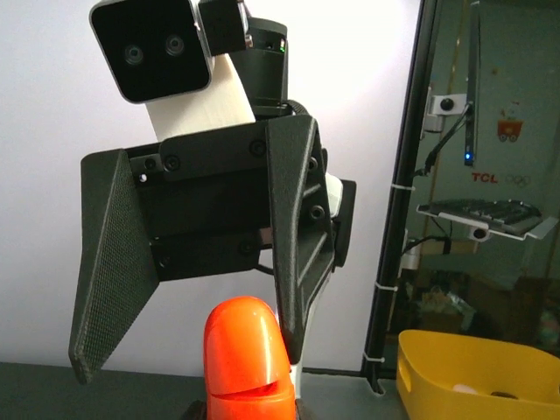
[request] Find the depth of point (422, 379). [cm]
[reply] about 65.4 centimetres
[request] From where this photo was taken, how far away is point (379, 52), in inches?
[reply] about 28.7 inches
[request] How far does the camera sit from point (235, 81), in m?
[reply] about 0.183 metres
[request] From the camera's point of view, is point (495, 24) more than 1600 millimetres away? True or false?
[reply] true
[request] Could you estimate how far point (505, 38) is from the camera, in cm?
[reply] about 248.6 centimetres
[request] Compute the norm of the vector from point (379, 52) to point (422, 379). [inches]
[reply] about 23.1 inches
